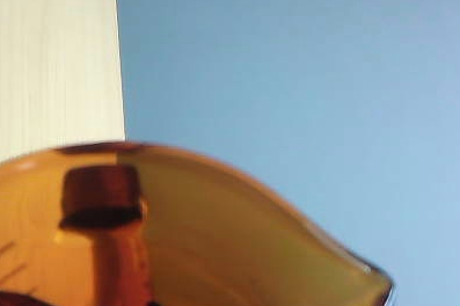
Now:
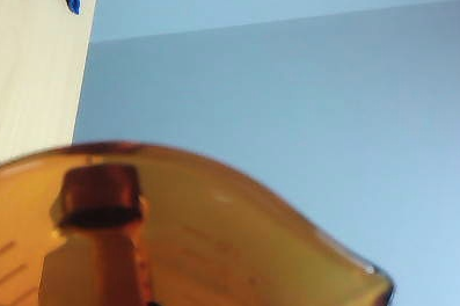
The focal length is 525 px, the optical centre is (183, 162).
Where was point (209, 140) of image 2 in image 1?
[258, 50]
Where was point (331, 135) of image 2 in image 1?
[388, 14]
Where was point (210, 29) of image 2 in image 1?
out of view
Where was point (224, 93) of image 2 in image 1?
out of view
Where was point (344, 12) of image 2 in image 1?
out of view
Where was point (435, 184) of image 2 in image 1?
out of view
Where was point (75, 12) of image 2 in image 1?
out of view
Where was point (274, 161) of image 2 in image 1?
[330, 56]
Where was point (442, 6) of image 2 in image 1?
out of view
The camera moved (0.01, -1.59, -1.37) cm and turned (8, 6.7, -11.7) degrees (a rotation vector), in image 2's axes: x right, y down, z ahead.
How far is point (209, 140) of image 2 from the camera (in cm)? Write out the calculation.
Same point in image 1: (258, 50)
Lens distortion: small
With the camera's turn undone = (258, 50) rotated by (-8, -6.7, 11.7) degrees = (209, 136)
Shift in y = 136 - 140 = -4 px, too small to triangulate
Depth by eye ≈ 202.1 cm
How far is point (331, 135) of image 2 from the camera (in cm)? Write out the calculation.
Same point in image 1: (388, 14)
Lens distortion: small
With the camera's turn undone = (388, 14) rotated by (-8, -6.7, 11.7) degrees = (333, 130)
Shift in y = 130 - 135 = -5 px, too small to triangulate
Depth by eye ≈ 189.8 cm
